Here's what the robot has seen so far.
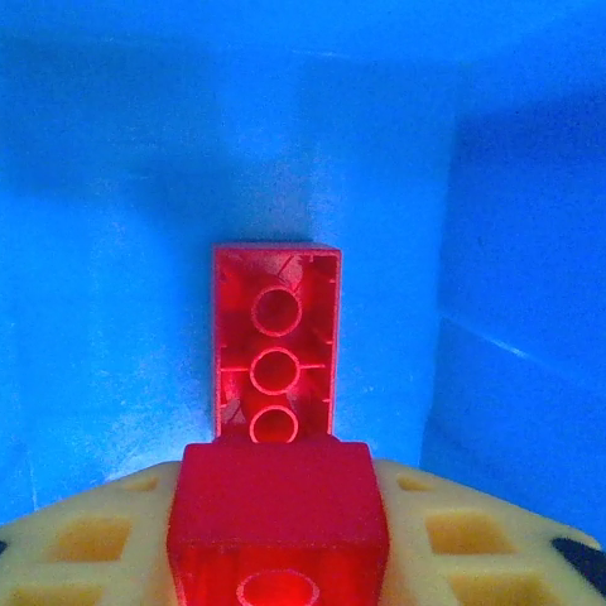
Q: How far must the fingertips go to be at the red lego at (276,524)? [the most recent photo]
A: Around 2.2 cm.
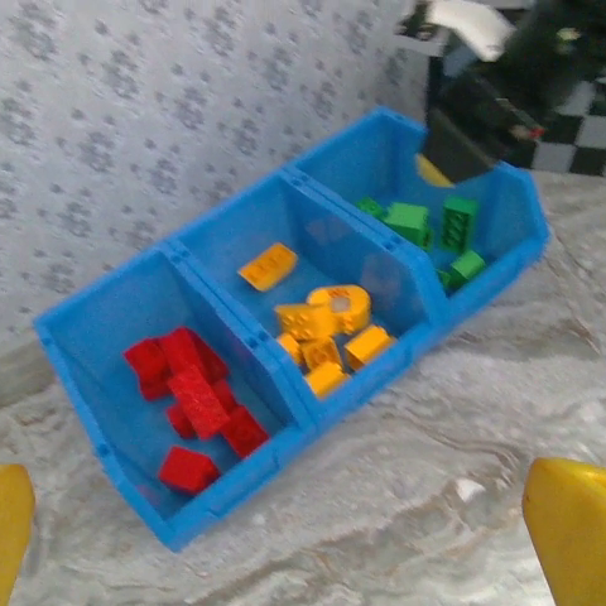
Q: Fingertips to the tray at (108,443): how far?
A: Around 32.1 cm.
